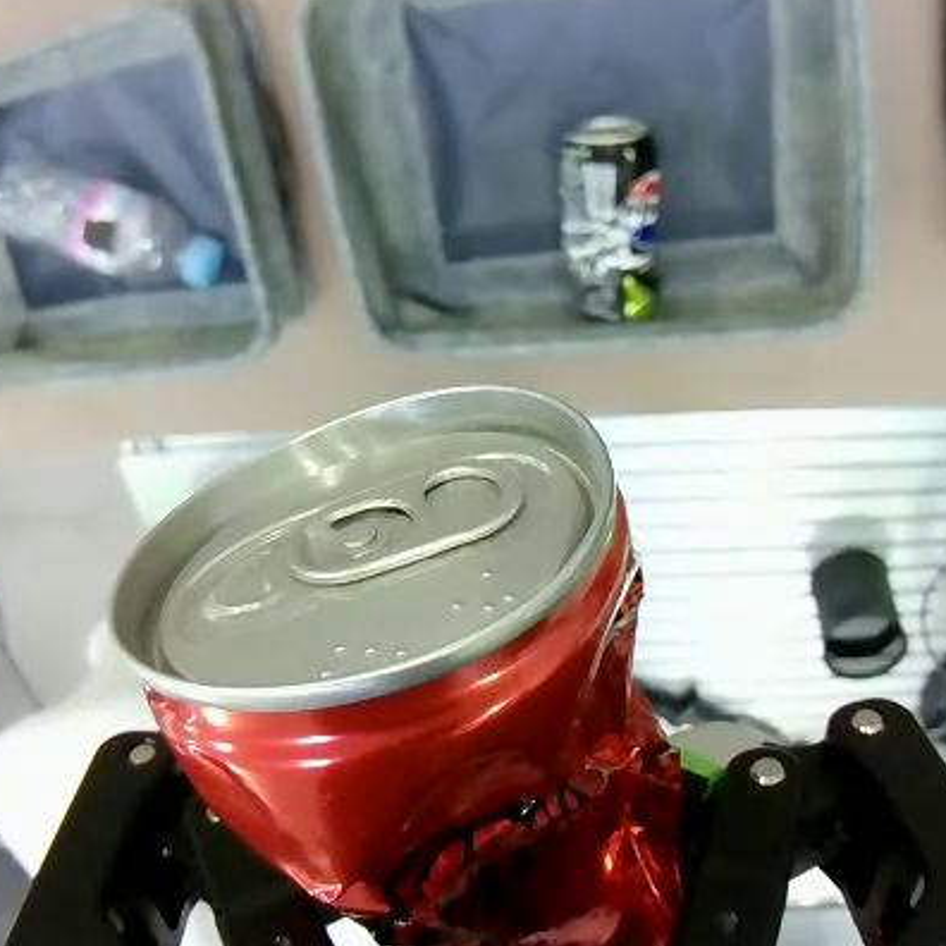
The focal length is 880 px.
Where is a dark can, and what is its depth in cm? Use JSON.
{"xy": [607, 173], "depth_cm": 45.2}
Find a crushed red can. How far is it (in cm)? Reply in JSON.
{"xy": [373, 631], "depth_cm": 9.3}
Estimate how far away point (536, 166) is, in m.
0.501
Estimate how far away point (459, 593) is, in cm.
9.6
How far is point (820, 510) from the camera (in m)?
0.770
